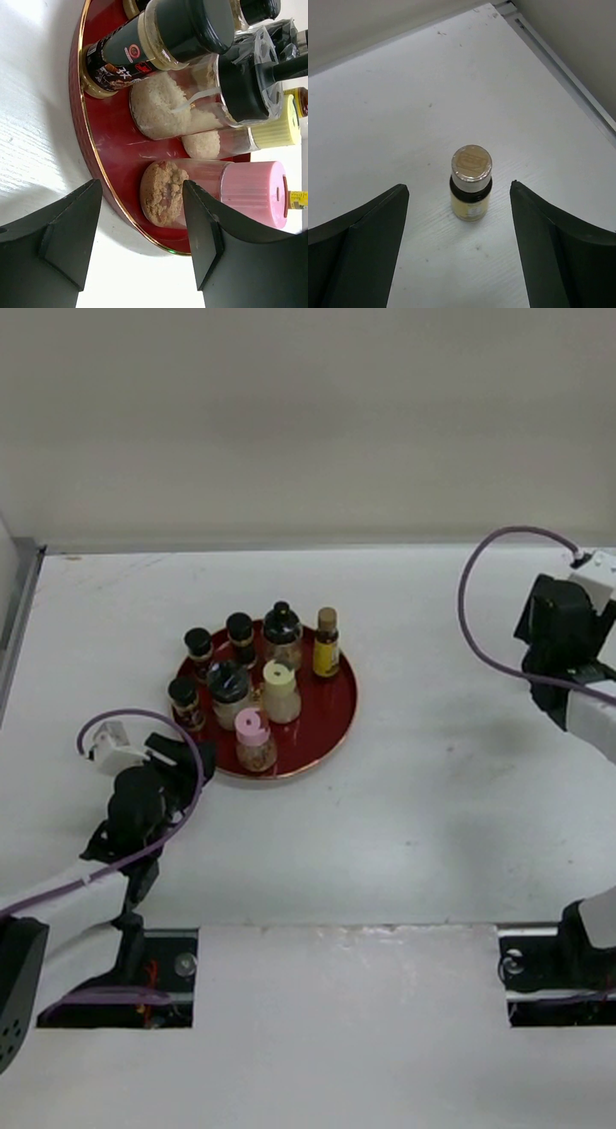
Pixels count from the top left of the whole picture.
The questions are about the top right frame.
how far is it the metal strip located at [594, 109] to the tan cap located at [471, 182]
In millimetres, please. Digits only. 283
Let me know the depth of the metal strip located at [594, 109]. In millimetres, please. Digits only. 364
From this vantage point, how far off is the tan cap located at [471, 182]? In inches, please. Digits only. 6.7
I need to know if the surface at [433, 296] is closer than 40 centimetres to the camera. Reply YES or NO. YES
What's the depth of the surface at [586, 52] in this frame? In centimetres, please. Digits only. 36.9
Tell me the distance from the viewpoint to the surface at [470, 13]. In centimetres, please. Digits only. 43.7
